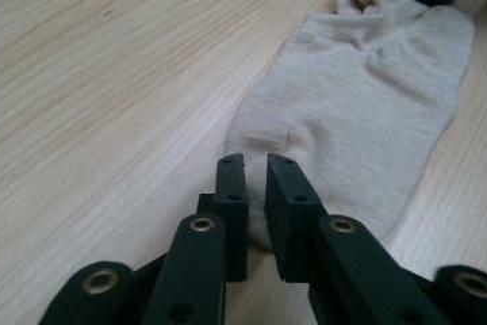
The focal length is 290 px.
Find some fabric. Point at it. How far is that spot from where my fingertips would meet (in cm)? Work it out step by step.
Where the fingertips would meet: at (251, 182), depth: about 11.4 cm
Fabric: at (348, 109), depth: about 11.9 cm
Forward = object depth - fingertip depth = 11.9 - 11.4 = 0.5 cm
Right of the fingertips: about 4.0 cm
Down from the fingertips: about -2.9 cm
Straight-line distance = sqrt(forward^2 + right^2 + down^2) = sqrt(0.5^2 + 4.0^2 + (-2.9)^2) = 5.0 cm
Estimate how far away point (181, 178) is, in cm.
11.8
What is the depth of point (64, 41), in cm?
15.0
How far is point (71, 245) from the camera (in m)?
0.104
